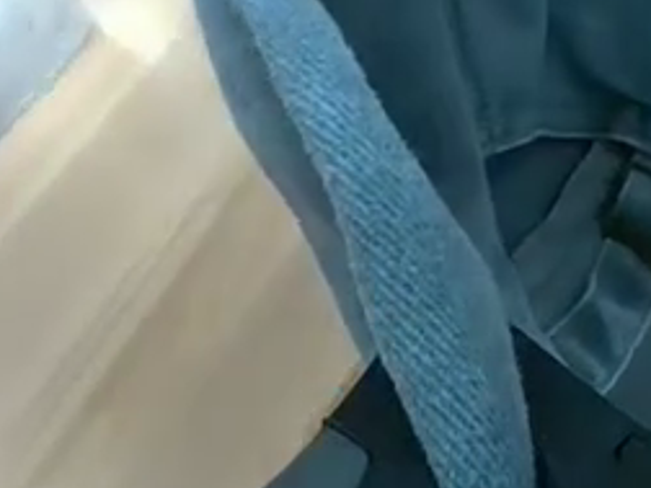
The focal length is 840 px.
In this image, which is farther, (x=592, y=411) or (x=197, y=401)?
(x=197, y=401)

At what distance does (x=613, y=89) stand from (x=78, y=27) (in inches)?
9.38

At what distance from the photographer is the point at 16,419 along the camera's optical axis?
0.300 metres

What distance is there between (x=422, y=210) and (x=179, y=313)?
0.235m

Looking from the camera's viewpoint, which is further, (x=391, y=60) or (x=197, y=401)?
(x=197, y=401)

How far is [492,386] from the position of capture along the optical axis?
0.242ft

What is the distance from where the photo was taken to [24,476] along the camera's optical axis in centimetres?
29.5

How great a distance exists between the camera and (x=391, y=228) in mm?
78

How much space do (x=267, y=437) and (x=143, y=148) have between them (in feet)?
0.387

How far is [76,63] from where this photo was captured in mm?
335

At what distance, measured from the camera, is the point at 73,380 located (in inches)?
11.88

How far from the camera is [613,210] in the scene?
16.6 centimetres

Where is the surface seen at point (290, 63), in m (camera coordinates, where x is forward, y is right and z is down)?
(0.085, -0.003, -0.018)

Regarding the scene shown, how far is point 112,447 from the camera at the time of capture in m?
0.294

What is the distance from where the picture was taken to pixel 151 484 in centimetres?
29.0

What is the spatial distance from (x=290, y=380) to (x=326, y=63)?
0.220 m

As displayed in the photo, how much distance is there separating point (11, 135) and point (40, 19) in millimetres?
48

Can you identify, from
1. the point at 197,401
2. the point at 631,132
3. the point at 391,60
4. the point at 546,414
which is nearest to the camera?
the point at 546,414

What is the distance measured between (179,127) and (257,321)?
8.1cm

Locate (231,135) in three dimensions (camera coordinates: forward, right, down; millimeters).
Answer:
(319, -35, -41)

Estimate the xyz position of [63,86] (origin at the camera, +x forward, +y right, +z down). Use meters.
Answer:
(0.332, -0.102, -0.062)

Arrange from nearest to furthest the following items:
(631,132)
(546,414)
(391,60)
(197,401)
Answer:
1. (546,414)
2. (391,60)
3. (631,132)
4. (197,401)
